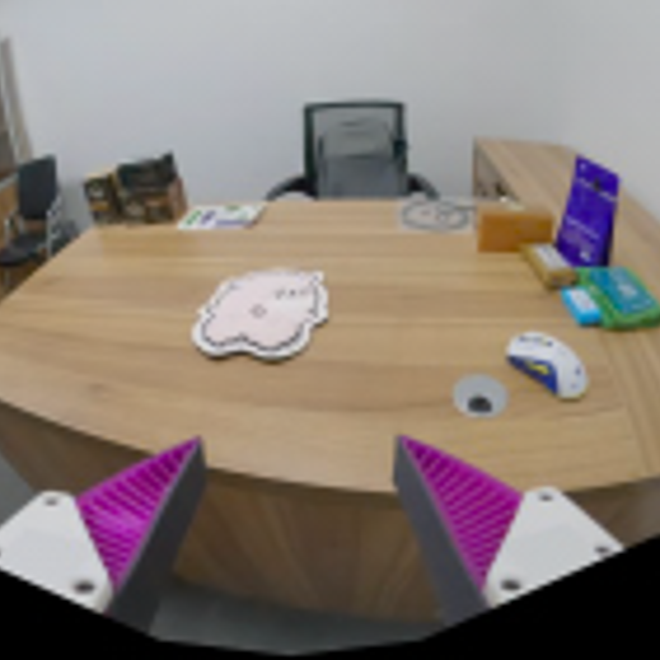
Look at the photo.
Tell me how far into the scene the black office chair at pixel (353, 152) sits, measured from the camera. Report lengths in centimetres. 143
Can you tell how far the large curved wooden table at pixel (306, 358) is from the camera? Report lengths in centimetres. 53
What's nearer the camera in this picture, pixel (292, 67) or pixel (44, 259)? pixel (292, 67)
